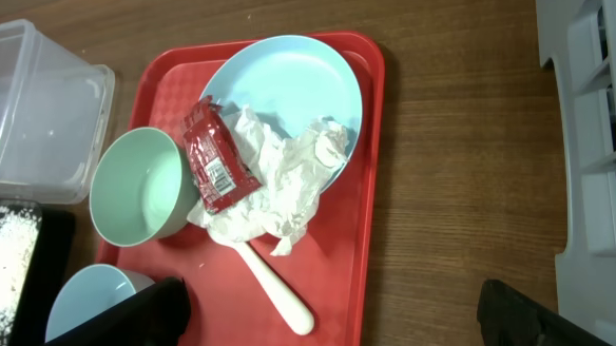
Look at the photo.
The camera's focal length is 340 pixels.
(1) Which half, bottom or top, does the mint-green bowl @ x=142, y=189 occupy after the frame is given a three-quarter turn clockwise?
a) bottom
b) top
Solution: a
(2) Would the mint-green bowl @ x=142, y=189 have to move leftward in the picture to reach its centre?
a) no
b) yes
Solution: a
